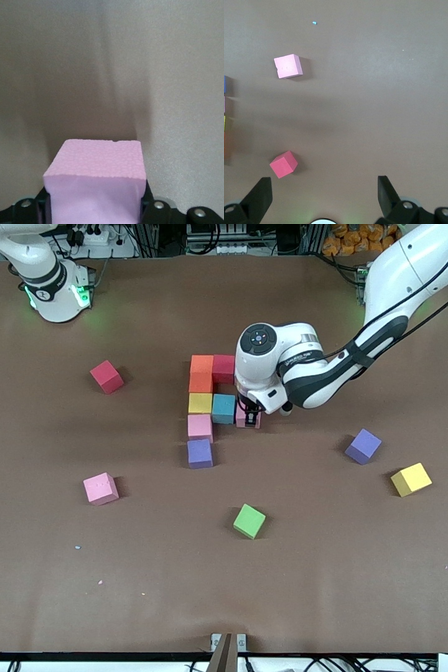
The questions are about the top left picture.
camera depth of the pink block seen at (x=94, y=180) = 121 mm.
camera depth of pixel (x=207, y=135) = 180 mm.
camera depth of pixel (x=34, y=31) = 172 mm.
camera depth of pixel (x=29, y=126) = 185 mm.
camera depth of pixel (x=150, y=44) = 170 mm.
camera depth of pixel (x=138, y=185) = 120 mm.
